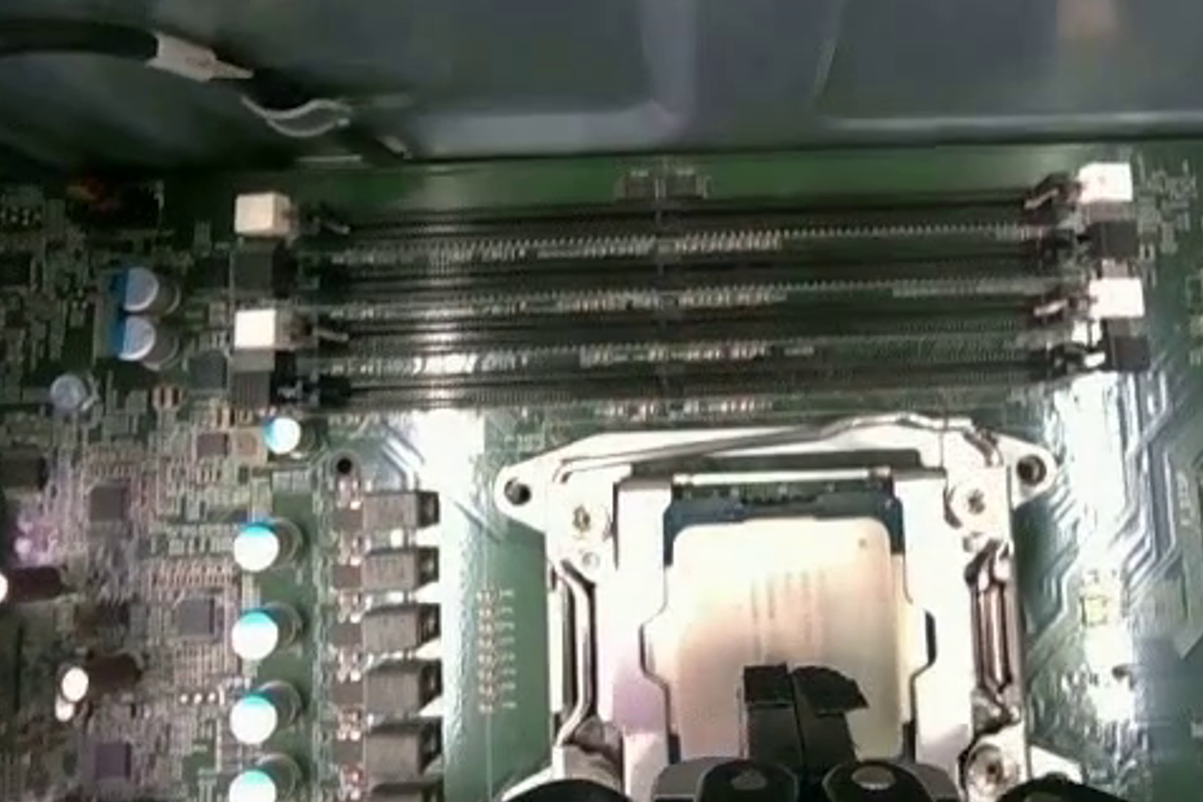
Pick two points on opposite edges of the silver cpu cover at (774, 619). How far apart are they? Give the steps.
Actual size ≈ 8.3 cm
Edge pixels: (550, 631), (1018, 608)
Size in pixels = √((1018 − 550)² + (631 − 608)²) = 469 px
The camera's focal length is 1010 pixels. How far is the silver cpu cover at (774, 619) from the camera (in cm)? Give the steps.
Distance from the camera = focal length × actual size / size in pixels = 1010 × 8.3 / 469 = 17.9 cm
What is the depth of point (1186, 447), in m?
0.187
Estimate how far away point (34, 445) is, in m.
0.182
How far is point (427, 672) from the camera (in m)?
0.177
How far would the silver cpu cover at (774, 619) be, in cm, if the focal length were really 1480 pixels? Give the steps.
Distance from the camera = focal length × actual size / size in pixels = 1480 × 8.3 / 469 = 26.2 cm
